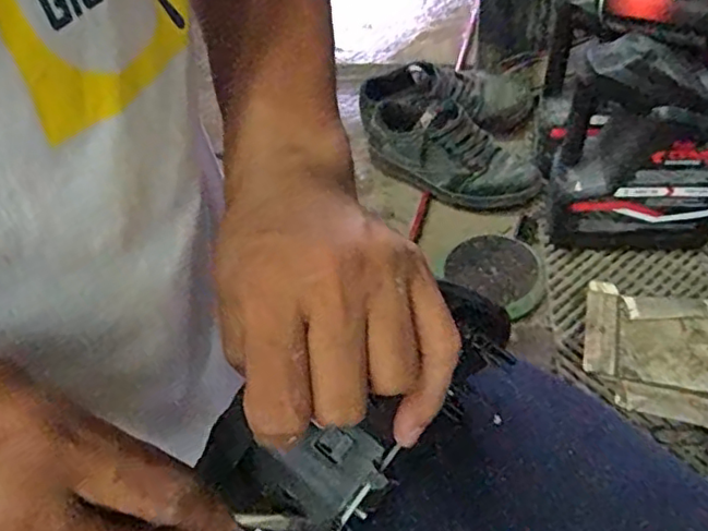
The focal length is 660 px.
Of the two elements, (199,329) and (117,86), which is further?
(199,329)

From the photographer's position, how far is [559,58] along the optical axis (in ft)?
2.965

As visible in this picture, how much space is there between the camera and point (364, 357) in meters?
0.234

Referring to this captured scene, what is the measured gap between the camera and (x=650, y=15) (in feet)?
2.298

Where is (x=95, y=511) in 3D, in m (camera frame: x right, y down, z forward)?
(-0.078, 0.074, 0.197)

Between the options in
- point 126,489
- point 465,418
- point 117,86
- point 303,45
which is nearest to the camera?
point 126,489

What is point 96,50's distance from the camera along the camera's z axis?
221 mm

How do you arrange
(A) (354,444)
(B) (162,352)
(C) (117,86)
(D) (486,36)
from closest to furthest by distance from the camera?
(C) (117,86) → (A) (354,444) → (B) (162,352) → (D) (486,36)

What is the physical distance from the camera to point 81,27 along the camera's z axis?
213 mm

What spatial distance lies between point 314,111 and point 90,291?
13.5 cm

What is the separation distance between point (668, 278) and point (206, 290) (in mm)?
715

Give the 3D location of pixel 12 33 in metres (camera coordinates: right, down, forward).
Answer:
(-0.103, -0.070, 0.194)

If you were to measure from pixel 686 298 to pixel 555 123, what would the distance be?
286mm

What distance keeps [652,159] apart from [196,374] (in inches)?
24.88

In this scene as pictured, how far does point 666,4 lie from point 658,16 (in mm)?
13

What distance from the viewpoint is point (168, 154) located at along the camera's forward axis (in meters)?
0.279

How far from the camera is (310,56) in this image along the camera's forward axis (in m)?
0.336

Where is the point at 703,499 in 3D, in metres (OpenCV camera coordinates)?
(0.198, 0.134, 0.381)

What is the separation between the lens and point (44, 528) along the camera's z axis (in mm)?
181

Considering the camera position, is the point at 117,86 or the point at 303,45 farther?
the point at 303,45

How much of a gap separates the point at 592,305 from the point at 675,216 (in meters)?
0.146

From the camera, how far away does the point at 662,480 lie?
0.388m

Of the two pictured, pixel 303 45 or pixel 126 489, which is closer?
pixel 126 489
